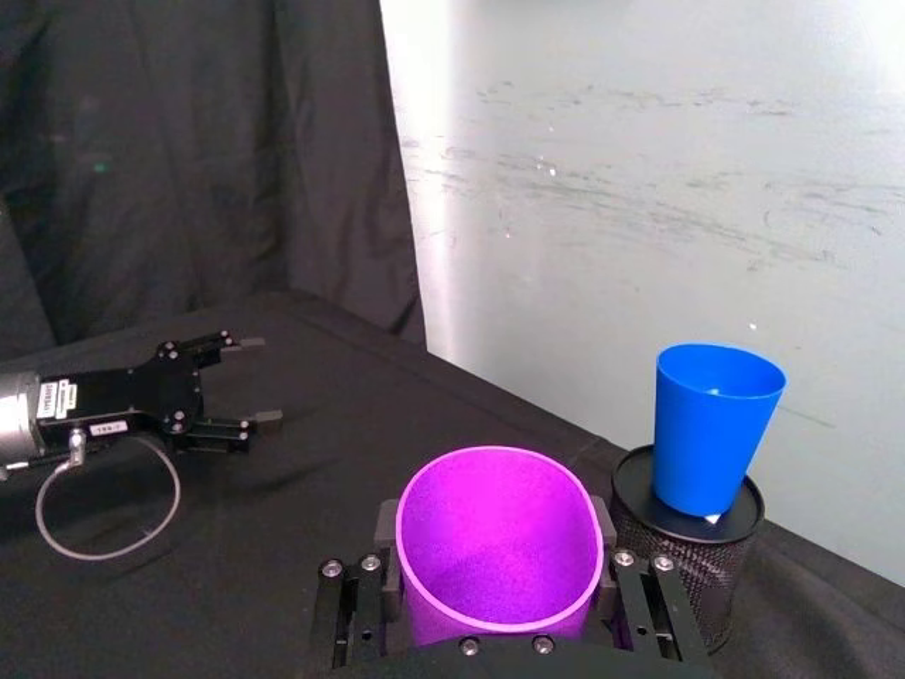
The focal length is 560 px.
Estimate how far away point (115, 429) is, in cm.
37.3
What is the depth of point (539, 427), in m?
0.548
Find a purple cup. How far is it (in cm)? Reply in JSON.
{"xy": [498, 529], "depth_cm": 17.2}
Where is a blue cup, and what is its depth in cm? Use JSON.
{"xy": [696, 425], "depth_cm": 27.8}
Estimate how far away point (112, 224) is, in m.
0.732
